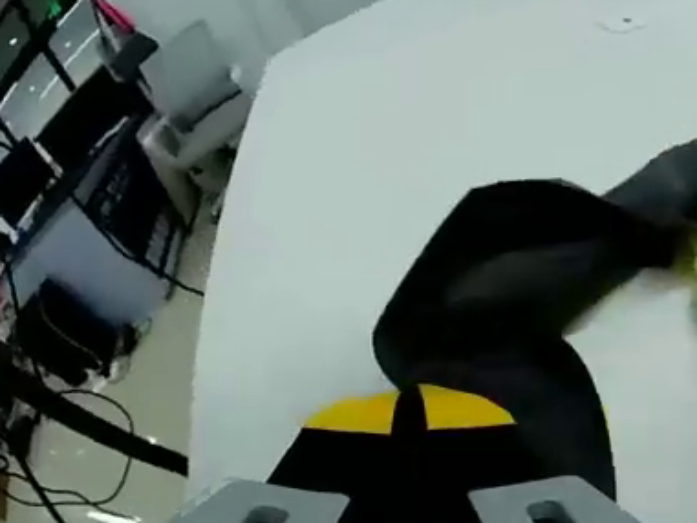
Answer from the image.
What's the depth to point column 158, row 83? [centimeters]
175.7 centimeters

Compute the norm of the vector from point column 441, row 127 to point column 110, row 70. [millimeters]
2303 millimeters

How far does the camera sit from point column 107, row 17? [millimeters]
1576 millimeters

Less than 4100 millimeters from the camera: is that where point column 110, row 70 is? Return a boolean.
true

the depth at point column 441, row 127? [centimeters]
29.9 centimeters

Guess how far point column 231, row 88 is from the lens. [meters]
1.849 meters

